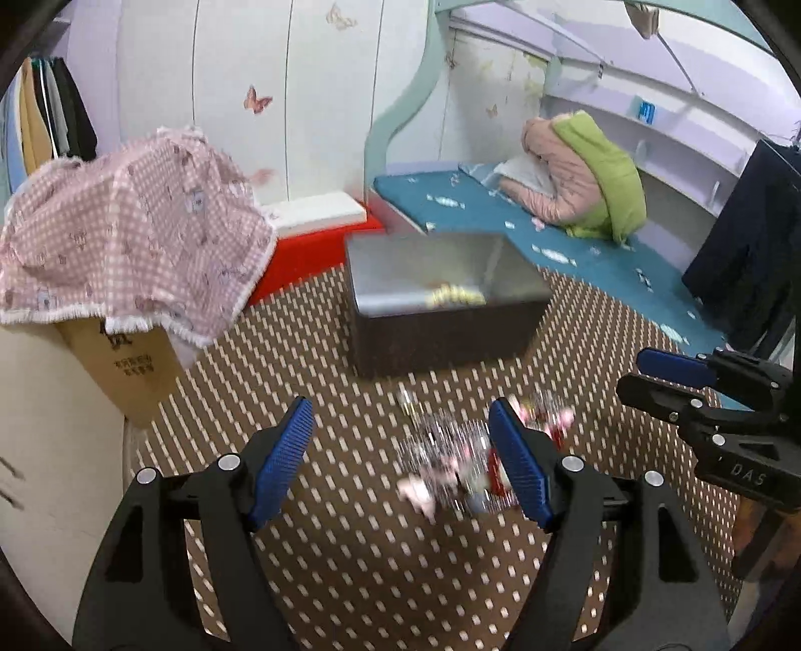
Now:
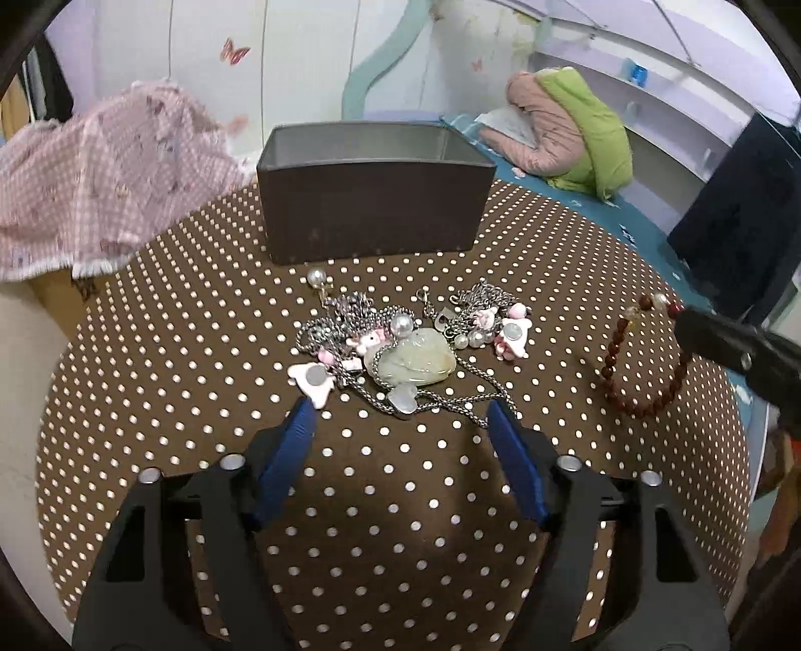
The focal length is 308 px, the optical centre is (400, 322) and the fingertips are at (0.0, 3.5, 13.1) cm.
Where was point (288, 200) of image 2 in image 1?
[377, 336]
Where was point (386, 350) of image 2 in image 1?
[475, 468]
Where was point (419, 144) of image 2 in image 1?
[474, 258]
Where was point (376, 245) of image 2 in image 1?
[448, 359]
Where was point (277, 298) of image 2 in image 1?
[372, 418]
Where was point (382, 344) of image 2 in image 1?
[470, 463]
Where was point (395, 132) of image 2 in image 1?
[453, 247]
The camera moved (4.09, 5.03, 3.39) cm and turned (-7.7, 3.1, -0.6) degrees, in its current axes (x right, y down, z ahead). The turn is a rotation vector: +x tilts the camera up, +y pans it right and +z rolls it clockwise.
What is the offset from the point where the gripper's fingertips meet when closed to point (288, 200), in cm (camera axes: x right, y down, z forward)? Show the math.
Match in image 1: (377, 336)
Lens distortion: too large to triangulate
Estimated depth ≈ 15.2 cm
Right of the camera ≈ -6.2 cm
Down from the camera ≈ -6.7 cm
From the fingertips = (right, down, depth) - fingertips = (-6.2, -6.7, 15.2) - (0.0, 3.5, 13.1) = (-6.2, -10.2, 2.1) cm
Between the fingers? no
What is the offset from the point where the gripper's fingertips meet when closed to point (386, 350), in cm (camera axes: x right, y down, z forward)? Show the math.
Match in image 1: (475, 468)
Lens distortion: too large to triangulate
Estimated depth ≈ 14.3 cm
Right of the camera = (x - centre x) * depth / focal length = (386 - 400) * 14.3 / 308 = -0.7 cm
Down from the camera = (y - centre y) * depth / focal length = (350 - 322) * 14.3 / 308 = 1.3 cm
From the fingertips = (right, down, depth) - fingertips = (-0.7, 1.3, 14.3) - (0.0, 3.5, 13.1) = (-0.7, -2.2, 1.2) cm
Between the fingers? no
